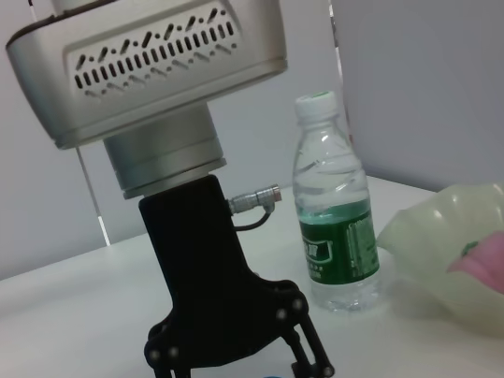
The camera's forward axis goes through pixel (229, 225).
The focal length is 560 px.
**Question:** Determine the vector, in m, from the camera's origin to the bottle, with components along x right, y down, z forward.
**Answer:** 0.079, -0.020, 0.437

